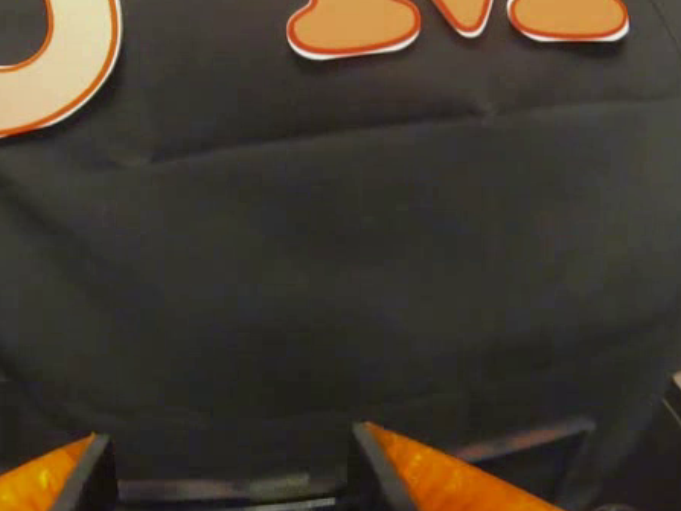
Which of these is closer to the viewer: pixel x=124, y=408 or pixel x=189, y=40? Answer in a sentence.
Measured from the camera, the closer of pixel x=124, y=408 and pixel x=189, y=40 is pixel x=189, y=40.
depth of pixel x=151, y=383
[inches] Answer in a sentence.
The camera is separated from pixel x=151, y=383 by 19.2 inches.
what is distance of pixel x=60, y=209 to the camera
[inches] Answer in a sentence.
Relative to the camera, pixel x=60, y=209 sits at a depth of 15.2 inches.
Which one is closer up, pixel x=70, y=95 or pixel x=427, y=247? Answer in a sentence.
Between pixel x=427, y=247 and pixel x=70, y=95, the nearer to the camera turns out to be pixel x=70, y=95.
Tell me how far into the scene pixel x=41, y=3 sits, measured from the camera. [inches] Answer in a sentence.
The distance from the camera to pixel x=41, y=3 is 11.9 inches.
